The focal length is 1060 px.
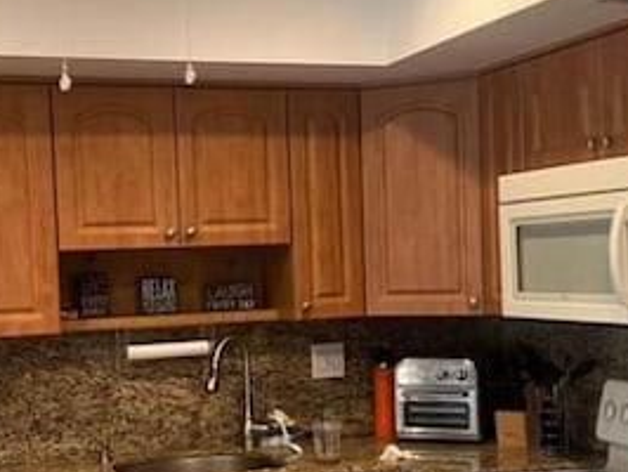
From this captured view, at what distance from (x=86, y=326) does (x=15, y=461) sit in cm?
48

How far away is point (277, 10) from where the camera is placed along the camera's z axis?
114 inches

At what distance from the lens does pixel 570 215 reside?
2634 millimetres

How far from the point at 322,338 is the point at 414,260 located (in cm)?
48

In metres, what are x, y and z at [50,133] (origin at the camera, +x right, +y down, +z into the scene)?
(-0.74, -0.29, 3.01)

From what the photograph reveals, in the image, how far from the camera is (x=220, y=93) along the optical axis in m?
3.20

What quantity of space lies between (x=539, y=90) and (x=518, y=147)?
0.18 metres

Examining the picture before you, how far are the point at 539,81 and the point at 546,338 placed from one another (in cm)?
87

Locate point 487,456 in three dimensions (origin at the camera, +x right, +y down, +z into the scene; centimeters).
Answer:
(51, 65, 309)

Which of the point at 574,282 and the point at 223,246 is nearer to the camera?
the point at 574,282

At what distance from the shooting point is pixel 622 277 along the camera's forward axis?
241 cm

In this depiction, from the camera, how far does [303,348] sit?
3.55 meters

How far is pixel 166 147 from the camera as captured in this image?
3.13 metres

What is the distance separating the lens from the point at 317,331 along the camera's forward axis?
3.57m

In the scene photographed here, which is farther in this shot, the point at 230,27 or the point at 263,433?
the point at 263,433

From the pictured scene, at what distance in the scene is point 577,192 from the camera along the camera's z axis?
2.61 metres

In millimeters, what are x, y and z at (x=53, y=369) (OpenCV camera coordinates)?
(-805, 412, 3243)

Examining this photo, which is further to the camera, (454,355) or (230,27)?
(454,355)

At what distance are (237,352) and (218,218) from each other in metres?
0.52

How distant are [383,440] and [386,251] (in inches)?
24.8

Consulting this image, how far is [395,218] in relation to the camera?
3.31 meters
